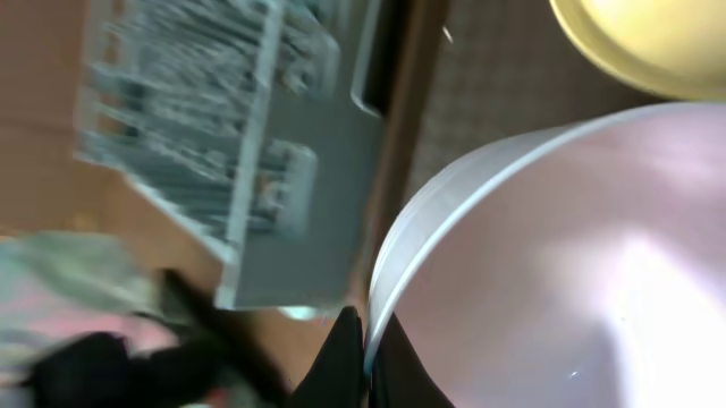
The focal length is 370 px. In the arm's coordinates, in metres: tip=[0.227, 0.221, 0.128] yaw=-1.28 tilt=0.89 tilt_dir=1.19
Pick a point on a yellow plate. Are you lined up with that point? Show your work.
Yellow plate: at (651, 40)
Where the gripper would land if it went straight down: (448, 311)
Offset right in the image: about 0.052 m
Offset up in the image: about 0.113 m
Image right, in the arm's axes = (cos(yaw), sin(yaw)) = (cos(-1.28), sin(-1.28)) = (0.287, -0.958)
Image up, in the arm's axes = (-sin(yaw), cos(yaw)) = (0.958, 0.287)
Move = offset right * image right + offset up * image up = 0.052 * (0.287, -0.958) + 0.113 * (0.958, 0.287) = (0.123, -0.017) m
Goal = tip + move = (0.227, 0.221) + (0.123, -0.017) = (0.350, 0.204) m
Distance to move = sqrt(0.123^2 + (-0.017)^2) = 0.124 m
Lined up (within 0.02 m)? 0.124 >= 0.02, so no
